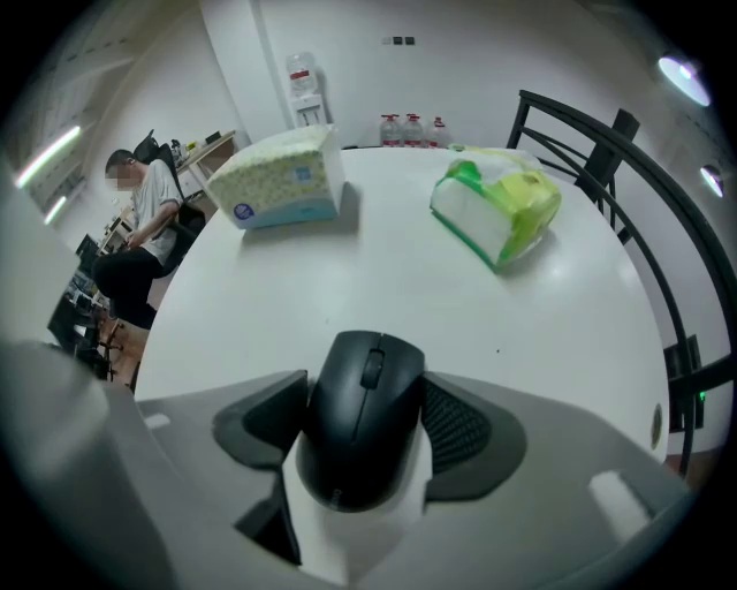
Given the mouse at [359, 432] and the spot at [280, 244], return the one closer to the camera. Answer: mouse at [359, 432]
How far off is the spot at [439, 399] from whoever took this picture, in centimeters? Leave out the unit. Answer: 8.1
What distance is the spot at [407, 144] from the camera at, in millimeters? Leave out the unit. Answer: 1717
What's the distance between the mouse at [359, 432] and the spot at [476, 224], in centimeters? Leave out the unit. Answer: 18.1
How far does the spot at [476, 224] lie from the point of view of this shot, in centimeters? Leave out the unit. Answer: 13.5
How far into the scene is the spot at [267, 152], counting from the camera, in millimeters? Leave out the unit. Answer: 124
